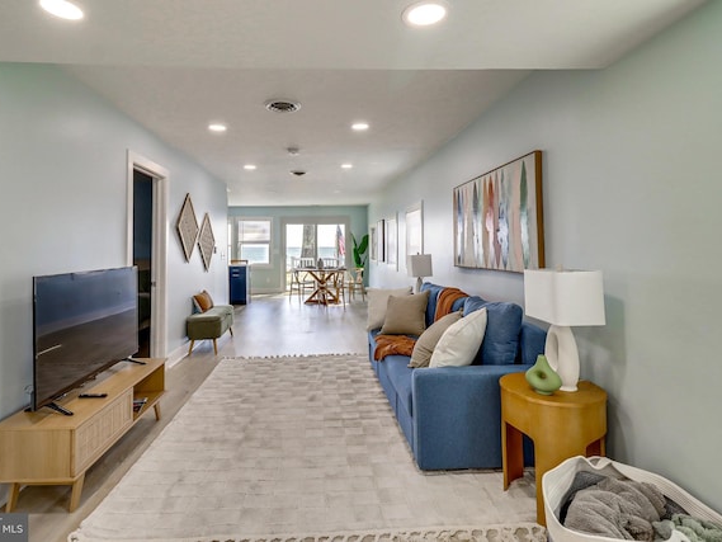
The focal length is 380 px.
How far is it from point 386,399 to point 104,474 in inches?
78.2

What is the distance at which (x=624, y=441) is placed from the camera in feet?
6.24

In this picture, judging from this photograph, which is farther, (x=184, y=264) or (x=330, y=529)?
(x=184, y=264)

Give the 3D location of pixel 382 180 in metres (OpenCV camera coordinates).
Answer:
(0.38, -1.63, 6.90)

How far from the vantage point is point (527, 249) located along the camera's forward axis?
266cm

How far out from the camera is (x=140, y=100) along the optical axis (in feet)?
9.64

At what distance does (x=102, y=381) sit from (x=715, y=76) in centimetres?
349

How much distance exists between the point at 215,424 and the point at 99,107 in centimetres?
255

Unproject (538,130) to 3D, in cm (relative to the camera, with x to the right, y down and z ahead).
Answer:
(118, -94, 258)

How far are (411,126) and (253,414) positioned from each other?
9.69 feet

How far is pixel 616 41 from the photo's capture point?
1.72m

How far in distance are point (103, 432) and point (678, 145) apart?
10.1 ft

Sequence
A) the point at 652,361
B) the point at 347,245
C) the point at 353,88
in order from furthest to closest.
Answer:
the point at 347,245
the point at 353,88
the point at 652,361

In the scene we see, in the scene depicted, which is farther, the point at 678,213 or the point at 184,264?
the point at 184,264

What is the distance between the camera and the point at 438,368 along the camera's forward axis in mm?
2193

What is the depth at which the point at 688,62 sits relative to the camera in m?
1.57

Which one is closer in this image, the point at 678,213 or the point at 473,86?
the point at 678,213

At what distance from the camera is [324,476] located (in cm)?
210

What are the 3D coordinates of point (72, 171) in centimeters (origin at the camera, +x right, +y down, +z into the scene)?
(-195, -67, 249)

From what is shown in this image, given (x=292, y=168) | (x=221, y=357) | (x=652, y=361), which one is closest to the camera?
(x=652, y=361)

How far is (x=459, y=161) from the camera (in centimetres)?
397

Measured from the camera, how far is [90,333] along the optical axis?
2.26 metres

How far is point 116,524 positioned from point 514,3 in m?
2.75
